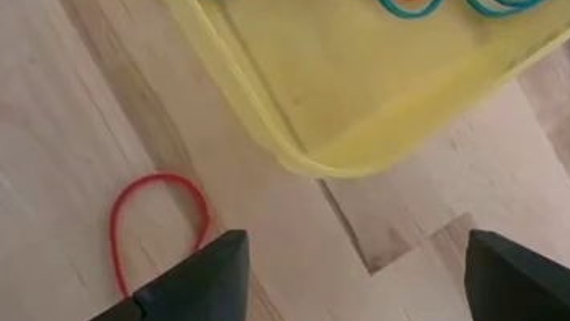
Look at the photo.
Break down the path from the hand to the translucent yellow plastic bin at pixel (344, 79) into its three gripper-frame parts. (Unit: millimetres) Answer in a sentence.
The translucent yellow plastic bin is 2 millimetres to the left, 21 millimetres up and 87 millimetres forward.
